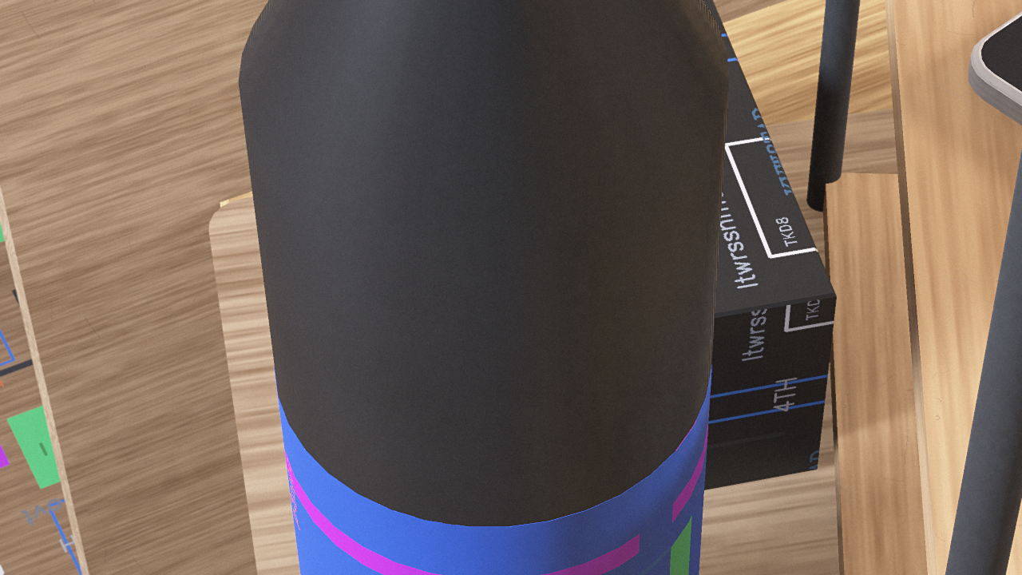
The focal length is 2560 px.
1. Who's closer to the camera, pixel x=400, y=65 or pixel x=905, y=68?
pixel x=400, y=65
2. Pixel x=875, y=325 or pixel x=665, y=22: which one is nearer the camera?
pixel x=665, y=22
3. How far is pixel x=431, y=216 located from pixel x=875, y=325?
306 mm
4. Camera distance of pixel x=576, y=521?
490 mm
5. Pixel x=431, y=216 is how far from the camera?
429 mm
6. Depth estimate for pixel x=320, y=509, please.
510 mm
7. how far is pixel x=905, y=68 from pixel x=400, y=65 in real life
167 mm
